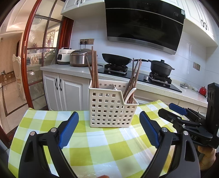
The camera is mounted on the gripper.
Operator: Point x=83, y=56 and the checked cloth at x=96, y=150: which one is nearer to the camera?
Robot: The checked cloth at x=96, y=150
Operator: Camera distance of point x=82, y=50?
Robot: 85.4 cm
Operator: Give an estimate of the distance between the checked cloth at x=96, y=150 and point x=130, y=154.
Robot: 9.7 cm
